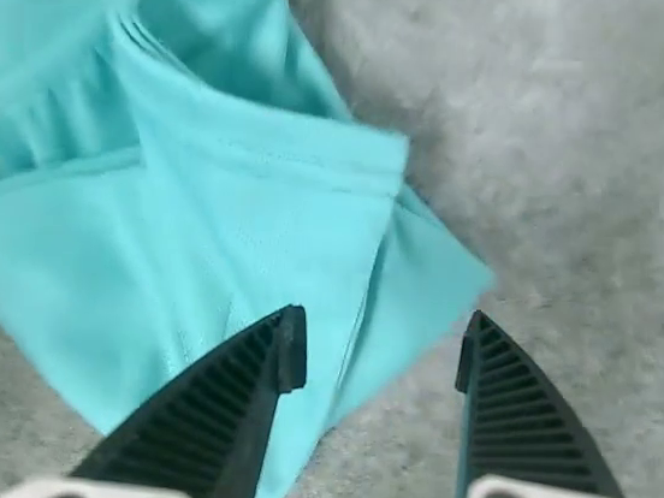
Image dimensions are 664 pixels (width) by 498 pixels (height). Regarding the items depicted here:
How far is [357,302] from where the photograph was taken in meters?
0.191

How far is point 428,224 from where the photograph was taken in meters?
0.189

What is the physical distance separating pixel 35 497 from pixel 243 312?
125 mm

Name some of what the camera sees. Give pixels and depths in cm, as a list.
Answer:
- teal shirt (189, 223): 18.7 cm

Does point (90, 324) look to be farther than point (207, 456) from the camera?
Yes

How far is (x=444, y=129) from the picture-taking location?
0.190 m

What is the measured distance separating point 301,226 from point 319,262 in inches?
0.56

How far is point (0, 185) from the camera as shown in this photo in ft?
0.598

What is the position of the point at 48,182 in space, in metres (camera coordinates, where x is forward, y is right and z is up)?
(0.184, -0.096, 0.023)

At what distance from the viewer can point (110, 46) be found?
0.171 m

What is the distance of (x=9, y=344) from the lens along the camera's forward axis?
0.658ft

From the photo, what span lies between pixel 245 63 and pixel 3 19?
0.251ft

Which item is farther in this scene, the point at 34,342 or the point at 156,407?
the point at 34,342

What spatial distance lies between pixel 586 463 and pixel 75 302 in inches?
6.74

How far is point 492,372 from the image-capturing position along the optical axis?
0.358 feet

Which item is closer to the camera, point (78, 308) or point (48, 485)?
point (48, 485)

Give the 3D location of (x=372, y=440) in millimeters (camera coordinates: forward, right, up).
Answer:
(223, 16, -77)

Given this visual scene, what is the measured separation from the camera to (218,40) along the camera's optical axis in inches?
6.93
